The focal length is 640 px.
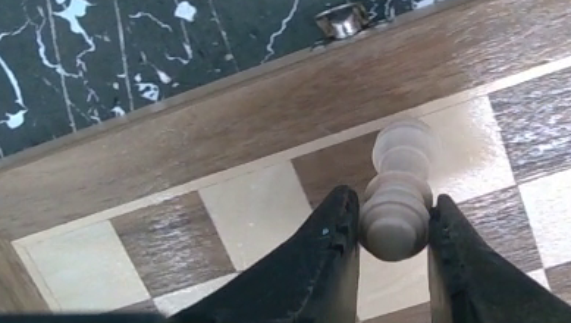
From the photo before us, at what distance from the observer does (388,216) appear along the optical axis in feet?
0.41

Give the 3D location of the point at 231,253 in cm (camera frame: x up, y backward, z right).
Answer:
(-2.9, -20.7, -1.6)

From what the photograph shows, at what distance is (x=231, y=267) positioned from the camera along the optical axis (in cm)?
20.9

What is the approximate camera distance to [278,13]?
0.20 meters

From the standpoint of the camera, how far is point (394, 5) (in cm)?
19.4

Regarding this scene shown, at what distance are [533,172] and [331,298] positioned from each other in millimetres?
115

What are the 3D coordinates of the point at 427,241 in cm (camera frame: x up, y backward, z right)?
(-1.6, -12.6, 2.9)

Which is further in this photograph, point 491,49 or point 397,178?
point 491,49

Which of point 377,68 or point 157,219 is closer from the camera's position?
point 377,68

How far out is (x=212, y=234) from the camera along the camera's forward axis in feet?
0.68

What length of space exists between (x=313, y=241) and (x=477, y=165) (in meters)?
0.09

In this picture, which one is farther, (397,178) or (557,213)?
(557,213)

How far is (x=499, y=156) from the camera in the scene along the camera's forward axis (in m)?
0.18

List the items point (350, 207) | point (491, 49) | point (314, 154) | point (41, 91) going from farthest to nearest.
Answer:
point (41, 91), point (314, 154), point (491, 49), point (350, 207)

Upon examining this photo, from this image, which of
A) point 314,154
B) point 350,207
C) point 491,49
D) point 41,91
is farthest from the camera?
point 41,91

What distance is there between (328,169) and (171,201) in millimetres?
50

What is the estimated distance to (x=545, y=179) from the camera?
179 millimetres

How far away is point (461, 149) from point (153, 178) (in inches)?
3.67

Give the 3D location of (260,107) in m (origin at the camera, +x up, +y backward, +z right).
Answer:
(0.016, -0.188, -0.007)

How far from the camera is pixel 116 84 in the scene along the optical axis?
0.725ft

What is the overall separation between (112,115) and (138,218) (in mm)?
39

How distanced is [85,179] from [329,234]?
11.8 centimetres

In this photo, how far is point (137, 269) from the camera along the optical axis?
0.21m
